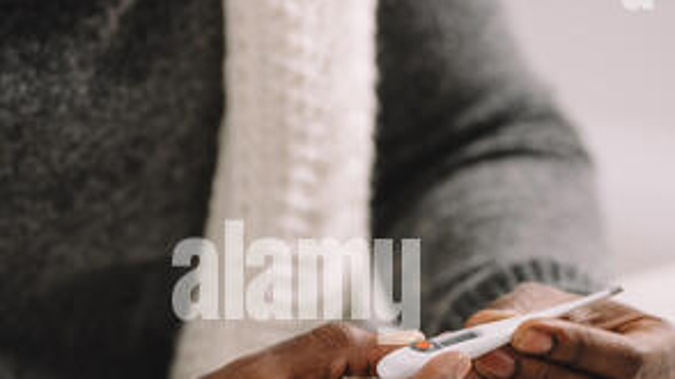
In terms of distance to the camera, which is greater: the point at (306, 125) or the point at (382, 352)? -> The point at (306, 125).
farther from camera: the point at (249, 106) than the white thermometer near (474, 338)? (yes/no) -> Yes.
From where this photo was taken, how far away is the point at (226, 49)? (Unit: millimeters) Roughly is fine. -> 938 millimeters.
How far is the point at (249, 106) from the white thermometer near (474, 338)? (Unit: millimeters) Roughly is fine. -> 277 millimeters.
